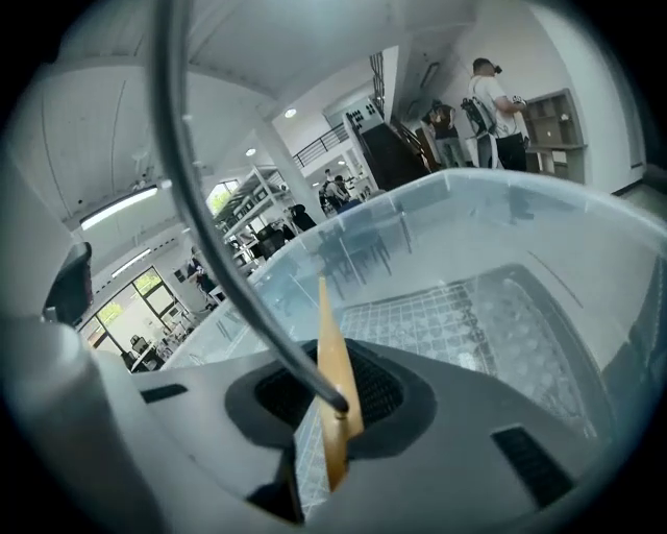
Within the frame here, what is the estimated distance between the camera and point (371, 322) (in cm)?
43.6

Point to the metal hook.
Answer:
[192,198]

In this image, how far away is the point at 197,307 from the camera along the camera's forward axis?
4.017 metres

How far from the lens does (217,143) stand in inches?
74.56

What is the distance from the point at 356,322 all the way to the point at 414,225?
1.048ft

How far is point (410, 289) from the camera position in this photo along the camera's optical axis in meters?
0.438

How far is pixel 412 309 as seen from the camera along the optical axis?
1.306ft

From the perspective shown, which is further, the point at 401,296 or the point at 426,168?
the point at 426,168

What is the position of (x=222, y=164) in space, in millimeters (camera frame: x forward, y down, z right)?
(2327, -1904, -2114)

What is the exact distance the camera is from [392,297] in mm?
467

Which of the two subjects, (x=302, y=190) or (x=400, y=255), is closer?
(x=400, y=255)

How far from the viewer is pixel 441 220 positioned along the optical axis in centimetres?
31.2

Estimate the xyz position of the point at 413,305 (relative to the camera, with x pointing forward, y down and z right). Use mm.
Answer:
(406, 115, 223)

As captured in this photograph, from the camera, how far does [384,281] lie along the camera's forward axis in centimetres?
44.7

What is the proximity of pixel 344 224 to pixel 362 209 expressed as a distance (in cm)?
5.9

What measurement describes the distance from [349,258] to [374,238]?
0.089 metres

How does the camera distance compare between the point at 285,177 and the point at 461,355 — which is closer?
the point at 461,355

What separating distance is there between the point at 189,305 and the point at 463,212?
6127 mm
